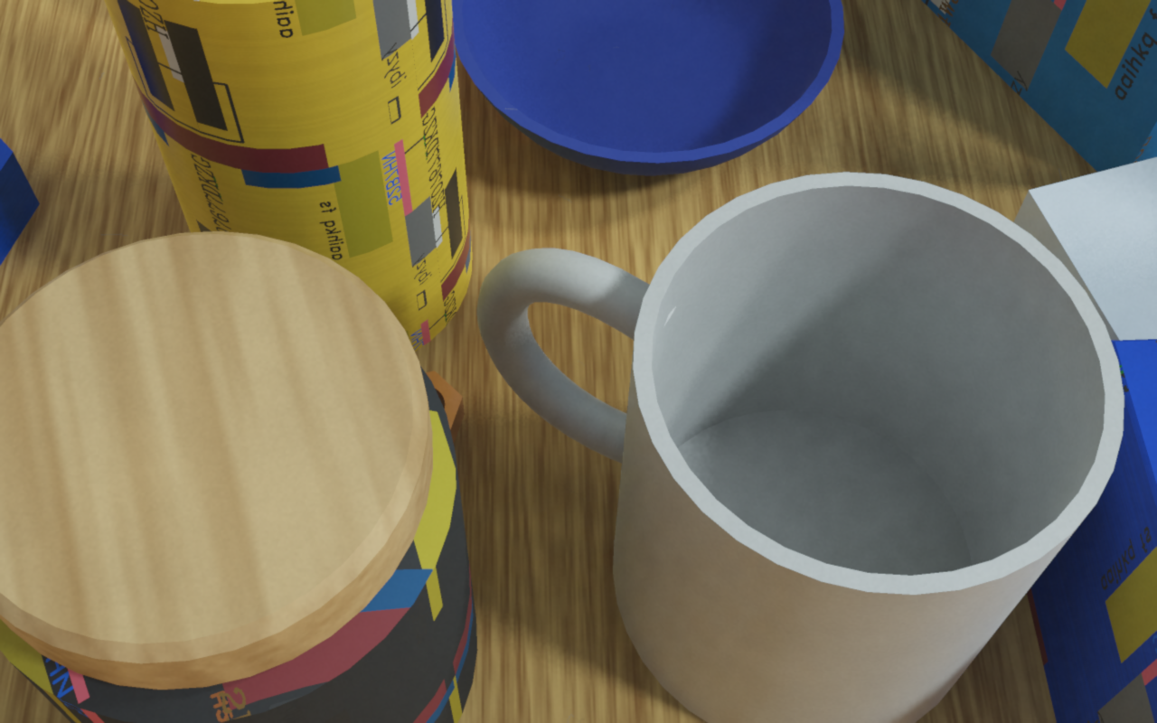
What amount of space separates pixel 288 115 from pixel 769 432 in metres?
0.131

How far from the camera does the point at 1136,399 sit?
24.4 cm

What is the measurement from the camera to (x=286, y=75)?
232mm

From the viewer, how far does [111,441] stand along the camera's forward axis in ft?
0.650

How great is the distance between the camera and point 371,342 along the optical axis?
0.681 feet

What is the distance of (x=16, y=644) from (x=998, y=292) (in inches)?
6.81

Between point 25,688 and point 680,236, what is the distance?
0.587 feet

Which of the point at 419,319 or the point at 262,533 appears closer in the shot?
the point at 262,533

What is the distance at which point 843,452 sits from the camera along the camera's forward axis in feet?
1.014

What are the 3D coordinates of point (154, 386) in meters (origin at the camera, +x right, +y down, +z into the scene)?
(-0.062, 0.004, 0.203)

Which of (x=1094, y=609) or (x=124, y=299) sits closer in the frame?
(x=124, y=299)

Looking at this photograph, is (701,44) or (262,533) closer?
(262,533)

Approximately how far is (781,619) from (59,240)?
0.687 feet

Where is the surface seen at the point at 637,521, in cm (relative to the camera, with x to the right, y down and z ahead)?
(1.0, 2.8, 24.7)

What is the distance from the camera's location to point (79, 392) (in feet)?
0.664

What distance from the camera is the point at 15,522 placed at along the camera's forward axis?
7.54 inches

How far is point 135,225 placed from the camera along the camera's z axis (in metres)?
0.343

